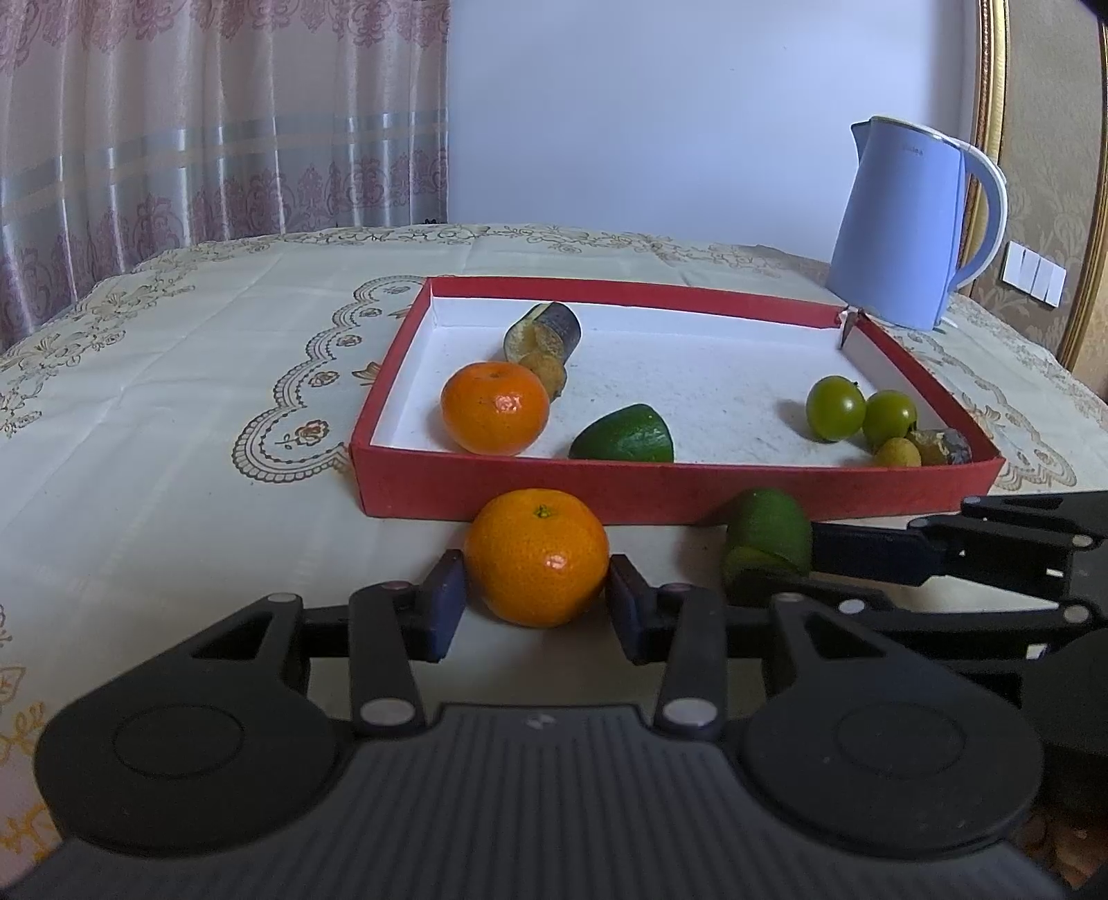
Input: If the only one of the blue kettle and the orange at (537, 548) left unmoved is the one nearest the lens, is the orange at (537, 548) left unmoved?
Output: Yes
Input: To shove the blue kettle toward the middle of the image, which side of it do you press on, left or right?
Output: Right
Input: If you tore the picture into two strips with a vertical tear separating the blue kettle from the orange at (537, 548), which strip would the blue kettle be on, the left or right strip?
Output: Right
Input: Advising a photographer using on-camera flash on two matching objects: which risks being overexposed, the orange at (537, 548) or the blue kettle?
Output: The orange
